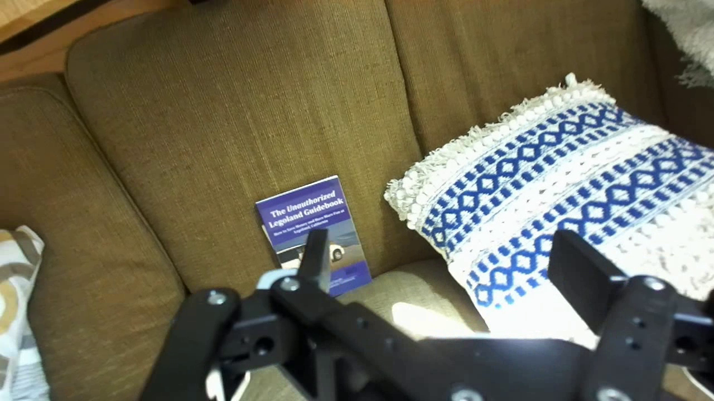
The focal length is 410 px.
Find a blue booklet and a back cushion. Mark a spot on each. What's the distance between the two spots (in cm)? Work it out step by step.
Blue booklet: pixel (308, 208), depth ≈ 75.1 cm
Back cushion: pixel (239, 93), depth ≈ 68.3 cm
Difference in the image plane ≈ 22.0 cm
Depth difference = 75.1 - 68.3 = 6.8 cm
Total distance = sqrt(difference in the image plane^2 + depth difference^2) = sqrt(22.0^2 + 6.8^2) = 23.0 cm
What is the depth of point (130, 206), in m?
0.723
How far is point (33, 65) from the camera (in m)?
0.658
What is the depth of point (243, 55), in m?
0.670
